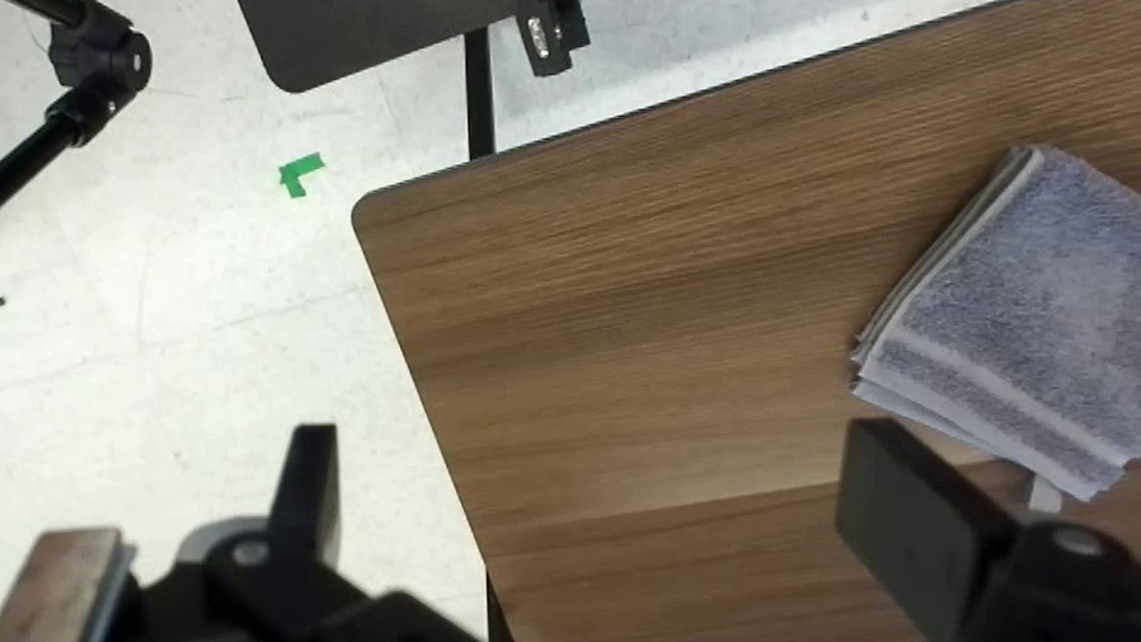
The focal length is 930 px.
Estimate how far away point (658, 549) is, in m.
0.728
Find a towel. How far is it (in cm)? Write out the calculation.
Pixel: (1073, 314)
Edge pixels: (992, 454), (1133, 189)
Apparent span = √((1133 − 992)² + (454 − 189)²) = 300 px
Real span ≈ 17.9 cm
Depth = focal length × real span ÷ apparent span = 930 × 17.9 ÷ 300 = 55.5 cm
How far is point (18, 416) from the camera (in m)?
1.869
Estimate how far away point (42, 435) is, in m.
1.880
